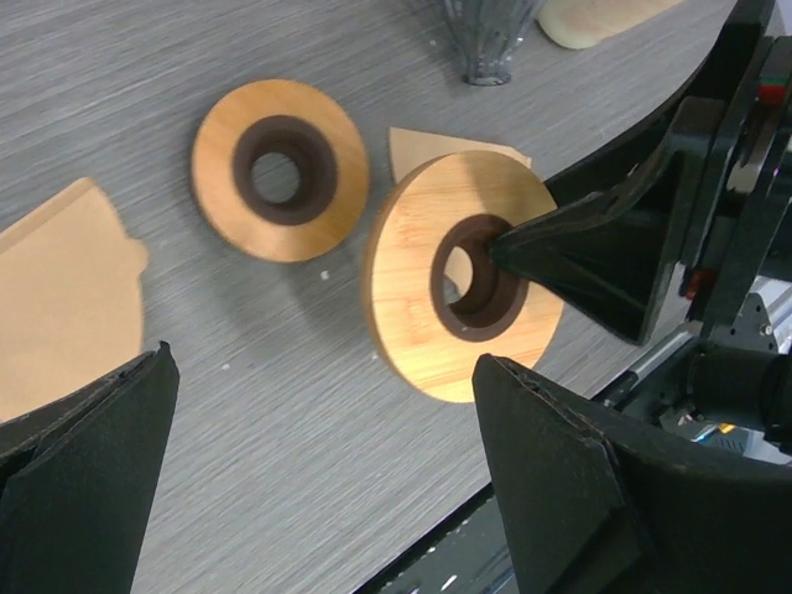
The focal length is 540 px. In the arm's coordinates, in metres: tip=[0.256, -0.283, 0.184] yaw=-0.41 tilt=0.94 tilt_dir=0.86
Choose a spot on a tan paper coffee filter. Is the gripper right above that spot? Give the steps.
Tan paper coffee filter: pixel (24, 322)
Spot straight below the gripper: (219, 332)
Error right in the image ≈ -0.099 m
Error up in the image ≈ 0.007 m
Image right, in the arm's axes = (cos(yaw), sin(yaw)) = (cos(-0.41), sin(-0.41)) = (0.917, -0.399)
Image up, in the arm's axes = (-sin(yaw), cos(yaw)) = (0.399, 0.917)
Move = error right · image right + error up · image up = -0.099 · (0.917, -0.399) + 0.007 · (0.399, 0.917) = (-0.088, 0.046) m
Target = tip + move = (0.256, -0.283) + (-0.088, 0.046) = (0.168, -0.237) m
Length of the move = √((-0.088)² + 0.046²) = 0.099 m
Lined up (within 0.02 m)? 0.099 ≥ 0.02, so no
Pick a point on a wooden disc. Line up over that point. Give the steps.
Wooden disc: pixel (275, 116)
Spot straight below the gripper: (219, 332)
Error right in the image ≈ 0.024 m
Error up in the image ≈ 0.118 m
Image right, in the arm's axes = (cos(yaw), sin(yaw)) = (cos(-0.41), sin(-0.41)) = (0.917, -0.399)
Image up, in the arm's axes = (-sin(yaw), cos(yaw)) = (0.399, 0.917)
Move = error right · image right + error up · image up = 0.024 · (0.917, -0.399) + 0.118 · (0.399, 0.917) = (0.069, 0.099) m
Target = tip + move = (0.256, -0.283) + (0.069, 0.099) = (0.325, -0.184) m
Length of the move = √(0.069² + 0.099²) = 0.121 m
Lined up already (within 0.02 m)? 0.121 ≥ 0.02, so no
